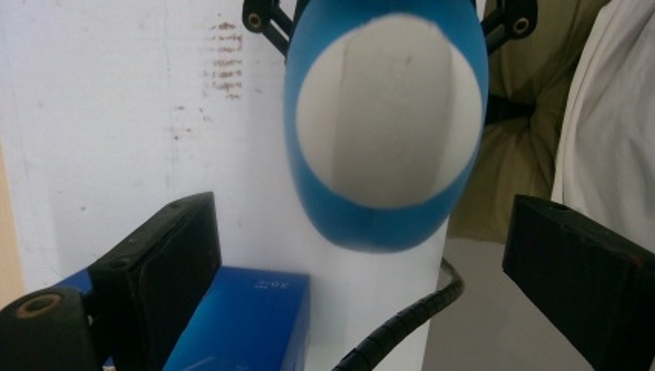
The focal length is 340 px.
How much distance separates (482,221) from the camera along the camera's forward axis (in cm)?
44.9

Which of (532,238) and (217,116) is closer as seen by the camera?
(532,238)

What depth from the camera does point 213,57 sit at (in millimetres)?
332

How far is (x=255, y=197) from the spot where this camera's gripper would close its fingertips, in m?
0.263

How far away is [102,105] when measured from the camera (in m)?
0.355

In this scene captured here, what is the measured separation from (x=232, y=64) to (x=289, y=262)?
21.6cm

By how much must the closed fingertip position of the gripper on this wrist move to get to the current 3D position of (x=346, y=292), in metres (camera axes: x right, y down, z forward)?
(0.012, 0.112, 0.263)

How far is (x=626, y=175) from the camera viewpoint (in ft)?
1.122

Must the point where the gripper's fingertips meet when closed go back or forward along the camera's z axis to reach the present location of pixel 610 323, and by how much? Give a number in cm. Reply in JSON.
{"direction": "back", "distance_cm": 4.8}

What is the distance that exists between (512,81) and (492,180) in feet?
0.428

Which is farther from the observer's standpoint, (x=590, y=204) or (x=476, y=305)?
(x=476, y=305)

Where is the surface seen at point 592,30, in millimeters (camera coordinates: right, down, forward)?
(277, -164, 349)

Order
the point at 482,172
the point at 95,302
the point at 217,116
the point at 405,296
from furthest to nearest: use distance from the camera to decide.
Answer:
the point at 482,172
the point at 405,296
the point at 217,116
the point at 95,302

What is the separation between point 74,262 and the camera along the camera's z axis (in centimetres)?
40.6

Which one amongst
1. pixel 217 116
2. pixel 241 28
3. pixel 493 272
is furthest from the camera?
pixel 493 272

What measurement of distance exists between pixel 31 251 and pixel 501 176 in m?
0.595

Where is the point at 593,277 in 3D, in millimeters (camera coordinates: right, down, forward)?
(55, 19, 68)

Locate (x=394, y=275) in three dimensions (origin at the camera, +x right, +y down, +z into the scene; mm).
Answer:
(73, 98, 366)

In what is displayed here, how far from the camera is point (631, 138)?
13.04 inches

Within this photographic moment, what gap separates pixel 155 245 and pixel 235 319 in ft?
0.844

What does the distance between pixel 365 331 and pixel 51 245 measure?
39.1 cm

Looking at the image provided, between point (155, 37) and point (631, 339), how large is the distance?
1.300 ft

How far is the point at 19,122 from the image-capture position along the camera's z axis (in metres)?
0.369

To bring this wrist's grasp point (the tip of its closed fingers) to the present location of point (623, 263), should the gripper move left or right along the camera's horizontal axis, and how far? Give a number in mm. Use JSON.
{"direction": "right", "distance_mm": 46}

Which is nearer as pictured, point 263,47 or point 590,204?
point 263,47

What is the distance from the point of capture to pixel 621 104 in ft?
1.110

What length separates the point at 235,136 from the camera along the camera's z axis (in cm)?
34.8
